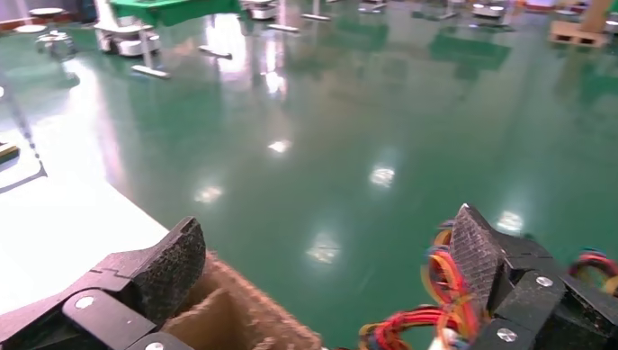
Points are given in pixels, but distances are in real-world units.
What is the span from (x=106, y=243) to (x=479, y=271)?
90.8cm

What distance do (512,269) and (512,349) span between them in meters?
0.04

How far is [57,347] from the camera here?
0.08 m

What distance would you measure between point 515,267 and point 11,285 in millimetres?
964

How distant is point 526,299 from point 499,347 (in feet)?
0.07

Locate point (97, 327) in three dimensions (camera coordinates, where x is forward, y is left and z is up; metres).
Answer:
(0.079, 0.044, -0.032)

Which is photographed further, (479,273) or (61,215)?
(61,215)

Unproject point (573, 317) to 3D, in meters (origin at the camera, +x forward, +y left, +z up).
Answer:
(0.093, -0.063, -0.034)

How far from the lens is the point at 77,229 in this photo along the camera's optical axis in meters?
0.90

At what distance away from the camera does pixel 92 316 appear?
0.08m

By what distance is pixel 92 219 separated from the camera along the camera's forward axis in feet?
3.04

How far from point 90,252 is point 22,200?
1.048 ft

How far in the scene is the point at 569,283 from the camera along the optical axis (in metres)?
0.10

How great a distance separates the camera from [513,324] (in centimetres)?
8.2

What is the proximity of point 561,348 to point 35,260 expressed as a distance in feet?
3.26

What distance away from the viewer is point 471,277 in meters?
0.13

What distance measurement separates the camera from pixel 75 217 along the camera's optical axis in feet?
3.07

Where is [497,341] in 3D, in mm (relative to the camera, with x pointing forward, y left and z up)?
(76, -37, -33)

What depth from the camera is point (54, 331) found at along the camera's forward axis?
8.5 centimetres

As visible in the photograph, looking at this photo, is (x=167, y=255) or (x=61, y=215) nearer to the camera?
(x=167, y=255)
